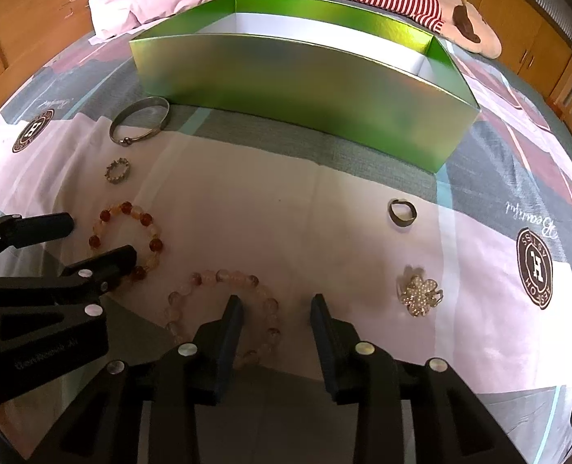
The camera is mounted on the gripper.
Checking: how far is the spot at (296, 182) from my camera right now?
About 16.1cm.
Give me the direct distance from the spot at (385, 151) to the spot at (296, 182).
Close to 7.9cm.
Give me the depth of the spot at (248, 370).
The camera is 10.8cm from the spot at (248, 370).
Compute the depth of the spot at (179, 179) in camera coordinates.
Roughly 15.6cm.
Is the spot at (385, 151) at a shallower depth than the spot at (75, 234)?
nope
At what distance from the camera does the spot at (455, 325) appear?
Its depth is about 12.4cm.
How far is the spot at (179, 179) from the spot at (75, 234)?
Close to 8.9cm.
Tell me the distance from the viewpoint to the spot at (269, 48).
Around 13.1cm.
